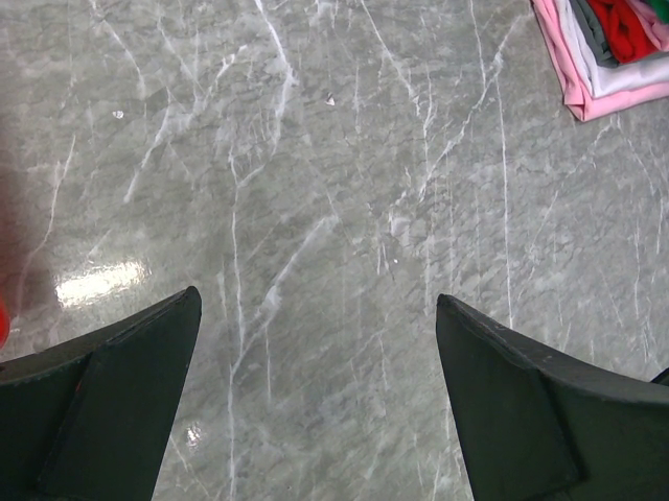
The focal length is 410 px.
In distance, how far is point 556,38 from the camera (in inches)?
19.41

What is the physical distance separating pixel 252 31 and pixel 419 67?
17.4 cm

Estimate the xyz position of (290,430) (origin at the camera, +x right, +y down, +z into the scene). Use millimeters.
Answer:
(-34, 140, 322)

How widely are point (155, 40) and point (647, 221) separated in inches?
24.50

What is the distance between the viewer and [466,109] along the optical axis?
1.446 feet

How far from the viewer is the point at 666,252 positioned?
0.555 metres

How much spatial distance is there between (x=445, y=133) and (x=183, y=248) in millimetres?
285

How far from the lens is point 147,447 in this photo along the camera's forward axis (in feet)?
0.357

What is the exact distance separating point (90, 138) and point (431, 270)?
30.5 cm

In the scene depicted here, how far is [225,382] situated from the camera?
1.009 ft

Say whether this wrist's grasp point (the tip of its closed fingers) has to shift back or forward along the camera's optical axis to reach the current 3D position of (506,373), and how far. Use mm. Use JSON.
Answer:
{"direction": "back", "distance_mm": 60}

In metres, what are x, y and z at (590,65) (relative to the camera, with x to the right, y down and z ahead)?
(0.306, -0.224, 0.481)

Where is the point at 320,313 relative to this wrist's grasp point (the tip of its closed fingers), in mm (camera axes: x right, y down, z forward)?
(-5, 33, 195)

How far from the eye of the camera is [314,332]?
0.340 meters

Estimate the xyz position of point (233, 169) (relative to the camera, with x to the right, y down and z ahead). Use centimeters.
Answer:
(-8.0, -6.8, 33.1)

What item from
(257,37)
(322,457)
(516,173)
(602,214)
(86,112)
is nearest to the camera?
(86,112)

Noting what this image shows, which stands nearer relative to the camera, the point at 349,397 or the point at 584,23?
the point at 349,397

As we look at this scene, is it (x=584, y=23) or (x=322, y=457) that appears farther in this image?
(x=584, y=23)

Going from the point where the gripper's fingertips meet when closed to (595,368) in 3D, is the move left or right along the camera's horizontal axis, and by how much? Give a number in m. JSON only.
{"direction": "right", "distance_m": 0.060}

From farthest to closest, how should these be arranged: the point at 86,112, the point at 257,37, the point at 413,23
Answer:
the point at 413,23 > the point at 257,37 > the point at 86,112

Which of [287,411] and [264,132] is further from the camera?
[264,132]

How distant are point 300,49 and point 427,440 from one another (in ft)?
1.227

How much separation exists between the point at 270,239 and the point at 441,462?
0.842 ft

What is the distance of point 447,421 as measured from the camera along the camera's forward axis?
1.250 ft

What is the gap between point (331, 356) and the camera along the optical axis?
0.344m

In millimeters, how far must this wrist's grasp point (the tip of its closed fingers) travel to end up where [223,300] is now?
184

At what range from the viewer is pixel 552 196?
0.477m
